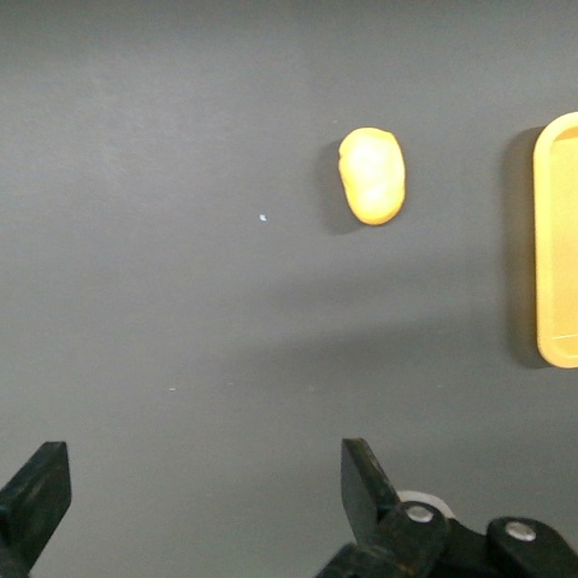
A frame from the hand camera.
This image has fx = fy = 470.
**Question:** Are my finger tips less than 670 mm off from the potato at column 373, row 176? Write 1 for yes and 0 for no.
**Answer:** 1

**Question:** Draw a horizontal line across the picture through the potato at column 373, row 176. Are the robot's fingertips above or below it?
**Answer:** below

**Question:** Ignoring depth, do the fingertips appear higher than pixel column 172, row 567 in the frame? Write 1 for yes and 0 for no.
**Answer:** 1

